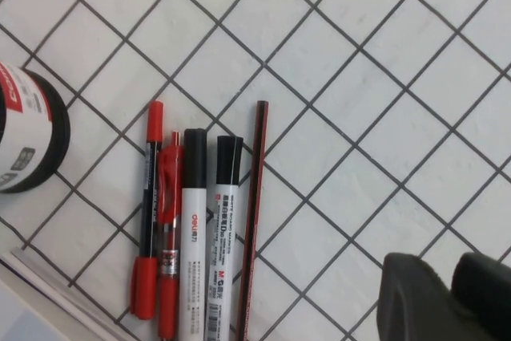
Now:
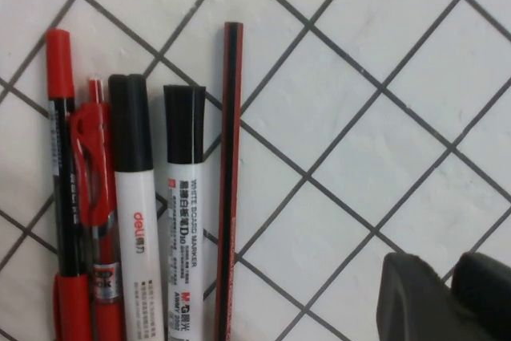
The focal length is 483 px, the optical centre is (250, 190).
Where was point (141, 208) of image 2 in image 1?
[197, 211]
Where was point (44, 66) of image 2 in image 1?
[146, 122]
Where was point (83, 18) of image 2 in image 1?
[172, 95]
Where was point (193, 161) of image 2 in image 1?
[232, 183]
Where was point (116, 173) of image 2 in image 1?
[183, 189]
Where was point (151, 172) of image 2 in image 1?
[205, 190]
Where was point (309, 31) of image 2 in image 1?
[309, 108]
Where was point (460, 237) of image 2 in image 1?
[410, 247]
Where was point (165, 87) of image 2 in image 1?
[218, 137]
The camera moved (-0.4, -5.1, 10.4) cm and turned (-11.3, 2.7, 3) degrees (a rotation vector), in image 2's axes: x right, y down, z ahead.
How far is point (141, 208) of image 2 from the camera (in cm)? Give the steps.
Same point in image 1: (197, 211)
Lens distortion: small
Without the rotation = (197, 211) rotated by (11.3, -2.7, -3) degrees = (172, 118)
Shift in y = 118 - 208 = -90 px
Pixels from centre = 118 - 190 = -72 px
Depth = (focal length · move down - pixels from centre · move ahead) / shift = (483 · (-5.1) - (-72) · 10.4) / (-90) = (-2463.3 - (-748.8)) / (-90) = -1714.5 / (-90) = 19.1 cm
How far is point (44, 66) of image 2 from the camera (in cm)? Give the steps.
Same point in image 1: (146, 122)
Lens distortion: small
Without the rotation = (146, 122) rotated by (11.3, -2.7, -3) degrees = (110, 26)
Shift in x = 110 - 44 = 66 px
Pixels from centre = 110 - 250 = -140 px
Depth = (focal length · move right - pixels from centre · move ahead) / shift = (483 · (-0.4) - (-140) · 10.4) / 66 = (-193.2 - (-1456)) / 66 = 1262.8 / 66 = 19.1 cm
